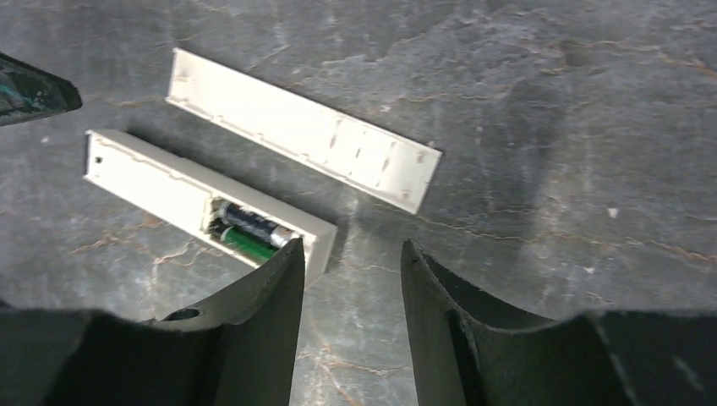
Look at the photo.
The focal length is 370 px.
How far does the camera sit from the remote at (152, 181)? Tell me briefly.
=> Along the camera's viewing axis, the remote at (152, 181) is 18.8 centimetres out.
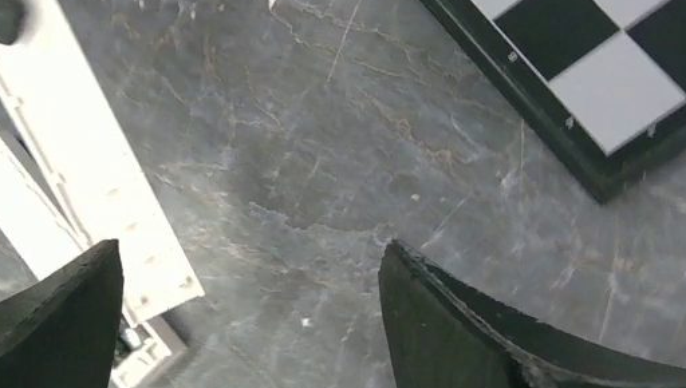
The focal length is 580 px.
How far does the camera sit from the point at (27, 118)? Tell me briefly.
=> Along the camera's viewing axis, the point at (27, 118) is 16.8 centimetres out.
